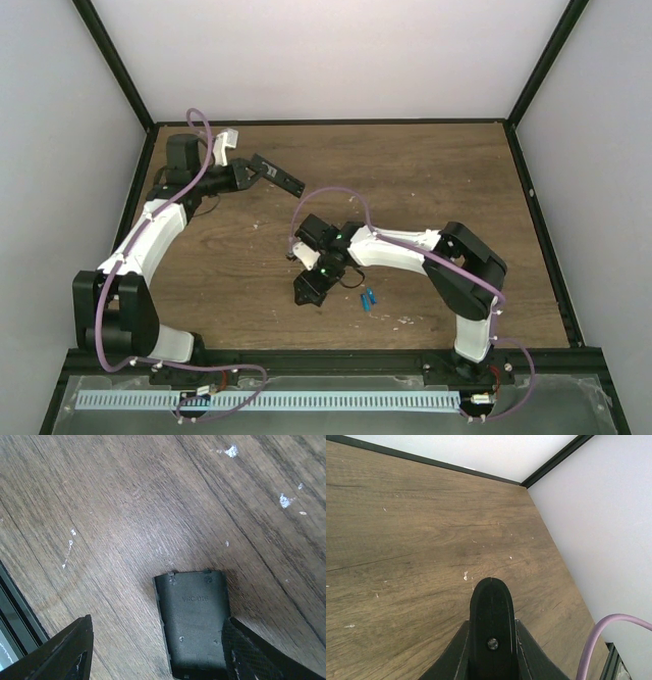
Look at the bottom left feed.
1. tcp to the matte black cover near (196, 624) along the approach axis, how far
about 0.6 inches
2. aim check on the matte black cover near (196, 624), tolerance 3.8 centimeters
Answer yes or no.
yes
